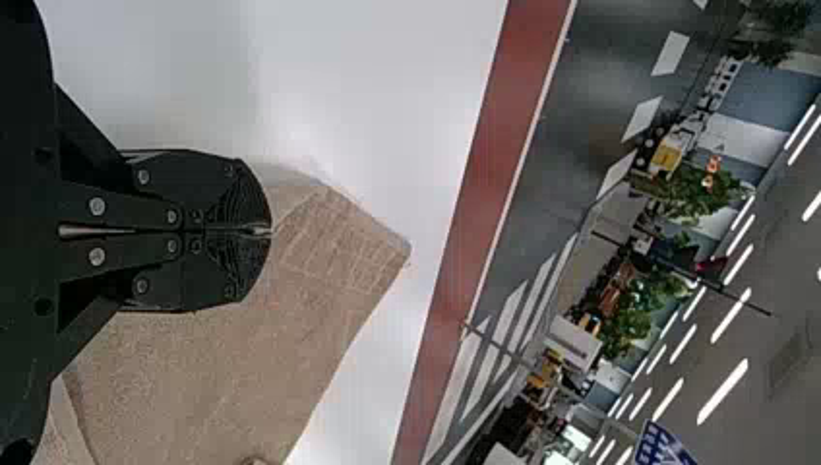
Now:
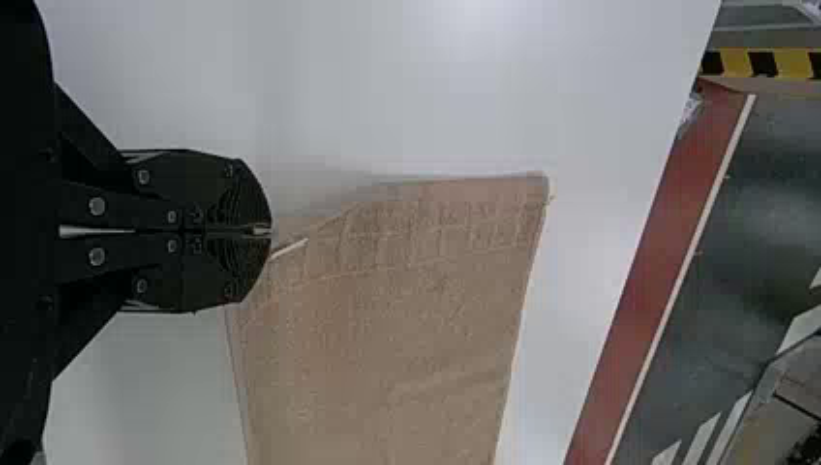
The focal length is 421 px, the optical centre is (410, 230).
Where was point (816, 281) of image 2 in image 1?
[625, 135]
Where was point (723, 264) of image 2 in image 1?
[561, 125]
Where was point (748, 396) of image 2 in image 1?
[575, 236]
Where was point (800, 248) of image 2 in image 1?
[618, 107]
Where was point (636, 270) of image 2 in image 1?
[490, 136]
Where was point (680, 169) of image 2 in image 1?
[528, 30]
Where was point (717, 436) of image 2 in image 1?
[552, 272]
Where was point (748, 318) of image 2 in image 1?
[578, 172]
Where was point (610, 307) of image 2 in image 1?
[459, 167]
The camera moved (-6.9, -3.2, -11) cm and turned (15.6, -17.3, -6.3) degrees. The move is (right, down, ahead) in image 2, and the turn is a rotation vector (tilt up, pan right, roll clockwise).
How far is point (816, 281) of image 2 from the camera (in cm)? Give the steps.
In image 1: (625, 135)
Lens distortion: small
Without the rotation = (625, 135) rotated by (-15.6, 17.3, 6.3) degrees = (820, 281)
Disparity in x = 820 - 816 = 4 px, too small to triangulate
Depth ≈ 515.8 cm
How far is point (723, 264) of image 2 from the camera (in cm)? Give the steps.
In image 1: (561, 125)
Lens distortion: small
Without the rotation = (561, 125) rotated by (-15.6, 17.3, 6.3) degrees = (727, 262)
Disparity in x = 727 - 723 = 4 px, too small to triangulate
Depth ≈ 317.2 cm
